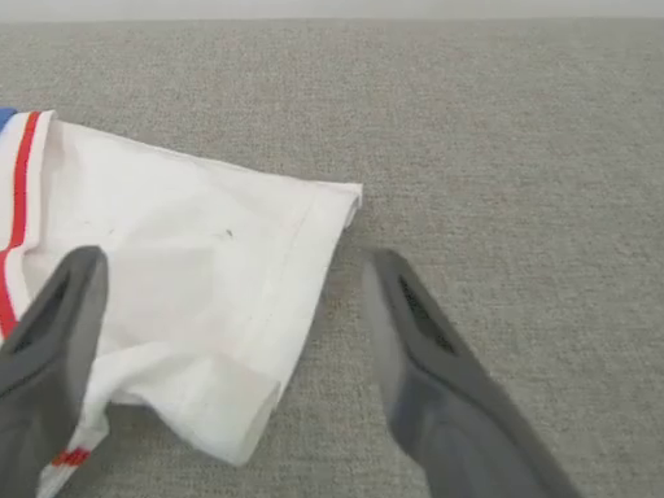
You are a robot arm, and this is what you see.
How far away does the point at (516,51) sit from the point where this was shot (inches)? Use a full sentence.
The camera sees the point at (516,51) at a depth of 13.5 in.

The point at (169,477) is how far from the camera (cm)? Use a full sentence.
The camera is separated from the point at (169,477) by 15.9 cm.

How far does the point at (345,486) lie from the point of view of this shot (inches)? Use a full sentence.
The distance between the lens and the point at (345,486) is 6.4 in.

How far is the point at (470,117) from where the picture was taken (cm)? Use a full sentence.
Seen from the camera, the point at (470,117) lies at a depth of 28.1 cm.

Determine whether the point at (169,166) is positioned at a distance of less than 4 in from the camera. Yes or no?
No

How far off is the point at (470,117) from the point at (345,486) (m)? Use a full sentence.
The distance from the point at (345,486) to the point at (470,117) is 0.173 m.

